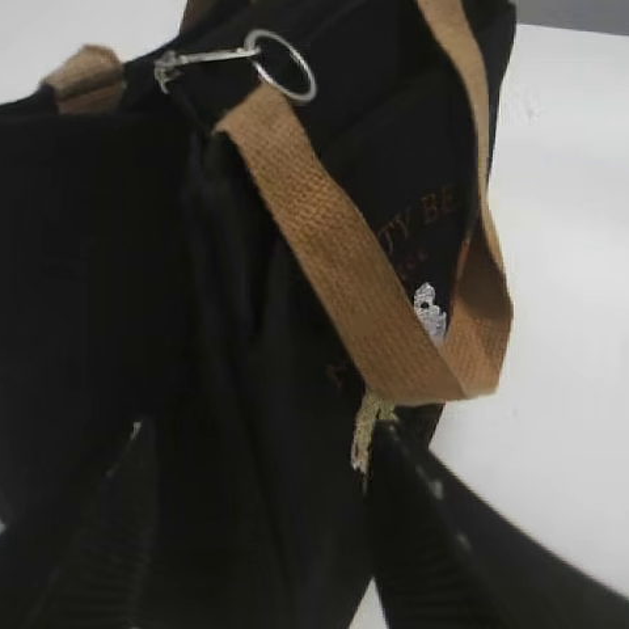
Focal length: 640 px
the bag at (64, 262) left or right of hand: left
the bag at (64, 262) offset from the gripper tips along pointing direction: 6.3 centimetres
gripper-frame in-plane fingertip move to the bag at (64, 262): 5.2 centimetres left, 2.1 centimetres up
